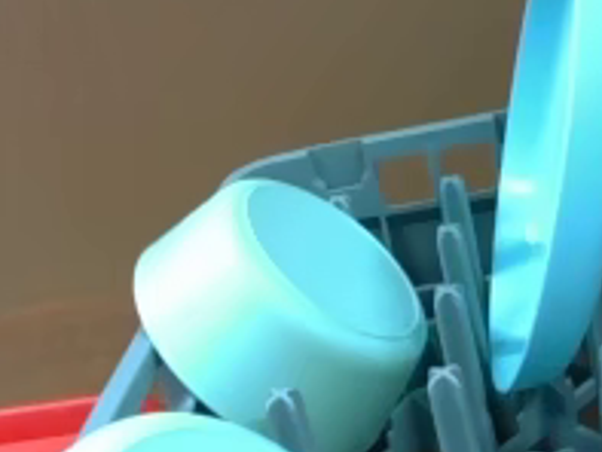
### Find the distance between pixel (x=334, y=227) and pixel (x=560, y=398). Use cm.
Around 11.2 cm, point to point.

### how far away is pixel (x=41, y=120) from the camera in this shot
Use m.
Roughly 0.629 m from the viewpoint.

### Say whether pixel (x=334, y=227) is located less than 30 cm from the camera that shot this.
no

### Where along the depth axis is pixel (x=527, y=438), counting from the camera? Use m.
0.377 m from the camera.

